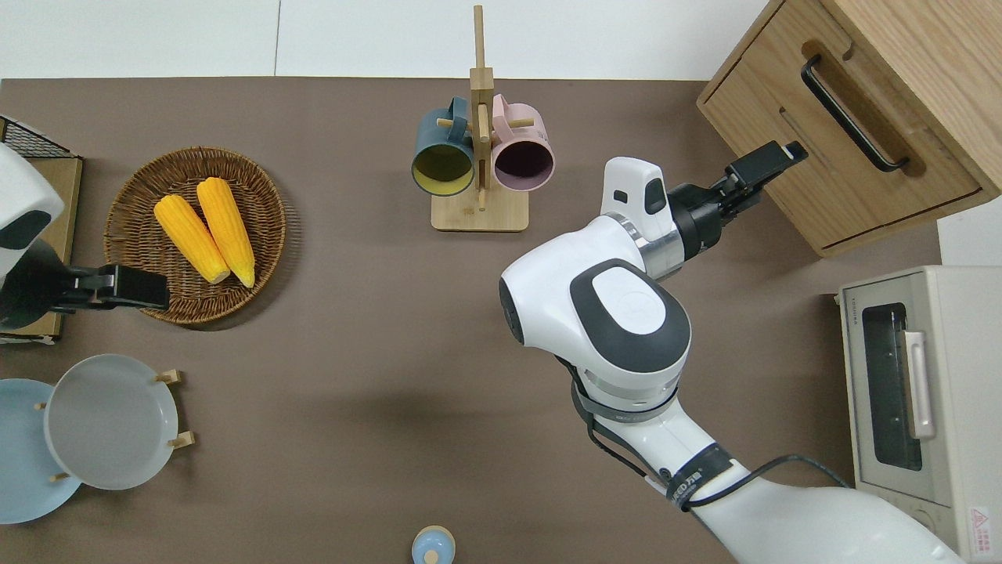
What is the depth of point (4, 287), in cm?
37.6
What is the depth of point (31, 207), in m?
0.352
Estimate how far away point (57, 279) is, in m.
0.413
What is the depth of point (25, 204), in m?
0.351
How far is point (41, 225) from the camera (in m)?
0.364
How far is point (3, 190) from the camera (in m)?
0.349
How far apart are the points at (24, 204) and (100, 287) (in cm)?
10.3
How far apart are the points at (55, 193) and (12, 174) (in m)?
0.025
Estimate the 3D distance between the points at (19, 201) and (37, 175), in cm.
2.5
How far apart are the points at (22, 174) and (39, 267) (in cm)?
7.8
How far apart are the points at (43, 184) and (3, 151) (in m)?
0.035
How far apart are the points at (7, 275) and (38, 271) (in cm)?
2.0
